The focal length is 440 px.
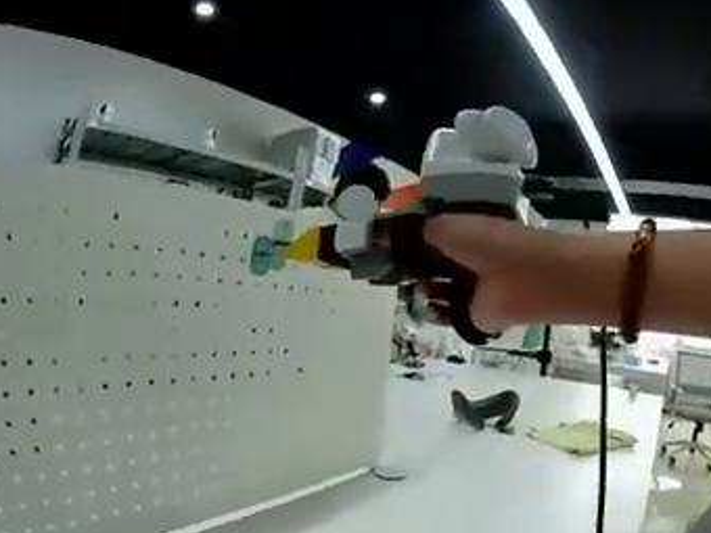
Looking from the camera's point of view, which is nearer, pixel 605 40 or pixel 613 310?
pixel 613 310

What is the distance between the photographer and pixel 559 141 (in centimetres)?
405.8

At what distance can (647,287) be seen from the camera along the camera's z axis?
18.0cm

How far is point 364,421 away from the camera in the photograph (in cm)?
65.0

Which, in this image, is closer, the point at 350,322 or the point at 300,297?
the point at 300,297

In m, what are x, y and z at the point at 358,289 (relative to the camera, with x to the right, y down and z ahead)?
(0.004, 0.033, 0.636)

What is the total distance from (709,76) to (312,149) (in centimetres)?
292.8

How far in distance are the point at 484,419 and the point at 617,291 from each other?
868 mm

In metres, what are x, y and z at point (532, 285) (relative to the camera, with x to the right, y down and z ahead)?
(0.093, 0.008, 0.222)

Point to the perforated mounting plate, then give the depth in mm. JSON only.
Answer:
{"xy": [130, 373], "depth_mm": 383}

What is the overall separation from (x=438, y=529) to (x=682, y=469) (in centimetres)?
327.1

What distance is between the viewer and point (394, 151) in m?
4.57

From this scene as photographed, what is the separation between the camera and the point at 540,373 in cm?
214.8

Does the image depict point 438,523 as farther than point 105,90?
No

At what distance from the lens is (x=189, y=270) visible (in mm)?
435

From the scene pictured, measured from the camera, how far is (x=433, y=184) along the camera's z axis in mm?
280

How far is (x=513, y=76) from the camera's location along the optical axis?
314.5 cm

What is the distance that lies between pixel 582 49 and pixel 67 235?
10.464ft
